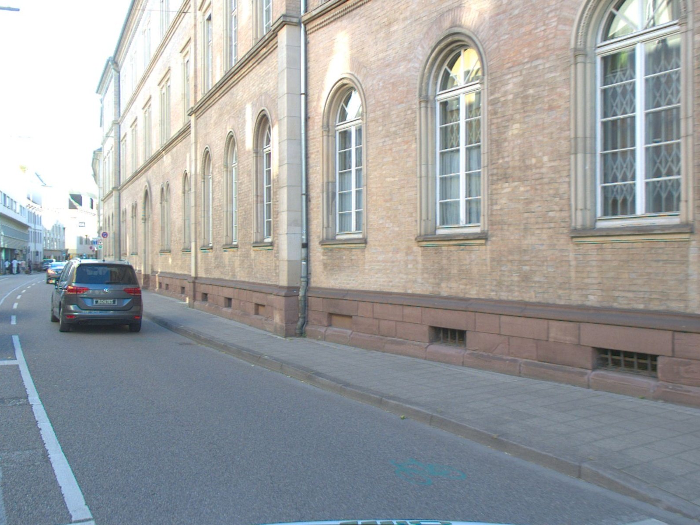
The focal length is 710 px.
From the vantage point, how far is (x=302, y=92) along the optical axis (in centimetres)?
1394

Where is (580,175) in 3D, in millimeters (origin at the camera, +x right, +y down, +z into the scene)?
(2757, -994, 8415)

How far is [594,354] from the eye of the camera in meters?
8.12

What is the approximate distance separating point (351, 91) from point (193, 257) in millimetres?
11045

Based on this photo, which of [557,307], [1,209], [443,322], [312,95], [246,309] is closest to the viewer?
[557,307]

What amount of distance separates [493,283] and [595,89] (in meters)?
2.74

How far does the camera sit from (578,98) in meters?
8.37

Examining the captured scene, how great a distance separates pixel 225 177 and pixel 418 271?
366 inches

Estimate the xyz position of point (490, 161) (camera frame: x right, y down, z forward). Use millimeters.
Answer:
(1928, -1318, 9673)

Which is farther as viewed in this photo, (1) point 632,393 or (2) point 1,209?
(2) point 1,209

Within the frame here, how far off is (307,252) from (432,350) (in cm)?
418

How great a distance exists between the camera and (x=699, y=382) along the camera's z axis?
705cm

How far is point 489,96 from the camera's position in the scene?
9.67 metres

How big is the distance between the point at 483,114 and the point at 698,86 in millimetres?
3118

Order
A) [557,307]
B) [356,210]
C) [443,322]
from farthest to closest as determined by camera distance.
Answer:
[356,210]
[443,322]
[557,307]

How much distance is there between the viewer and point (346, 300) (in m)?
12.6

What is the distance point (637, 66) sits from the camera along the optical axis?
799 centimetres

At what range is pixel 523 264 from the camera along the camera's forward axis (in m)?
9.16

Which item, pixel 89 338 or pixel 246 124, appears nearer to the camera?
pixel 89 338

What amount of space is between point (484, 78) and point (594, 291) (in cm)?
326

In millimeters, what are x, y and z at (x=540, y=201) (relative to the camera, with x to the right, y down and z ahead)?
(2410, -742, 8896)

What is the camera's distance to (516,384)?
27.2 feet

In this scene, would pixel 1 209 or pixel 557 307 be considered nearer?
pixel 557 307
